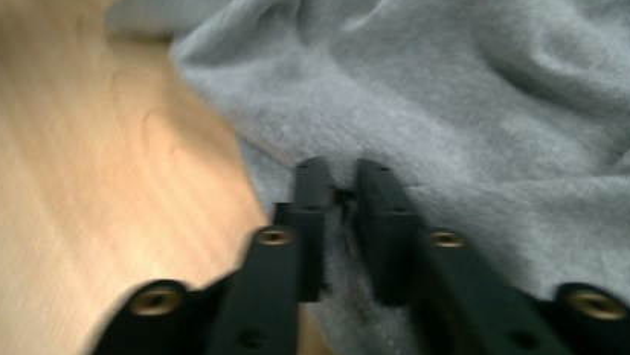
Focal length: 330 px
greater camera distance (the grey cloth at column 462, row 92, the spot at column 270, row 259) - The grey cloth at column 462, row 92
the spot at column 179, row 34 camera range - 145 mm
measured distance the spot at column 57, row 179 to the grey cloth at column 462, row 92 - 156 mm
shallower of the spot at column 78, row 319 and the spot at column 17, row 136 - The spot at column 78, row 319
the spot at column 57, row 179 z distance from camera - 117 mm
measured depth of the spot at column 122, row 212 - 112 mm
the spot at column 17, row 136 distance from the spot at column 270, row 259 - 127 mm
